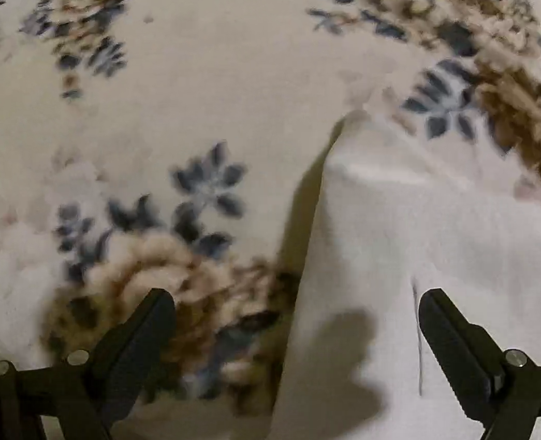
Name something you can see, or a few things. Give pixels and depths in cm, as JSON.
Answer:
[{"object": "flowered blanket", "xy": [200, 66], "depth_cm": 22.3}, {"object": "white pants", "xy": [458, 289], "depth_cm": 16.4}]

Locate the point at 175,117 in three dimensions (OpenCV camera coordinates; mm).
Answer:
(-69, -72, 214)

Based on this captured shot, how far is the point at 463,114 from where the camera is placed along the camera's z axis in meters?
0.22

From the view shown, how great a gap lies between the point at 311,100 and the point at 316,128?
0.081 ft

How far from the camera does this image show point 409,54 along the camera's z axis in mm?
234

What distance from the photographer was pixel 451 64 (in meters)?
0.23

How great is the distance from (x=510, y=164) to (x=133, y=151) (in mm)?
297

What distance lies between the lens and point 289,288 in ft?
0.61

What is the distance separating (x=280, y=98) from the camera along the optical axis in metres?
0.22

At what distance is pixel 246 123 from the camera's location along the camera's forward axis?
216mm

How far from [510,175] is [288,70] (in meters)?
0.20

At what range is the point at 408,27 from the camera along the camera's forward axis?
24.4cm

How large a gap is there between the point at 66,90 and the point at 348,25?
0.840 feet

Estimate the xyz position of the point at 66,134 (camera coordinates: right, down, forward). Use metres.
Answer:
(-0.166, -0.064, 0.212)

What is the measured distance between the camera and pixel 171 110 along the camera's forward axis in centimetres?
21.5
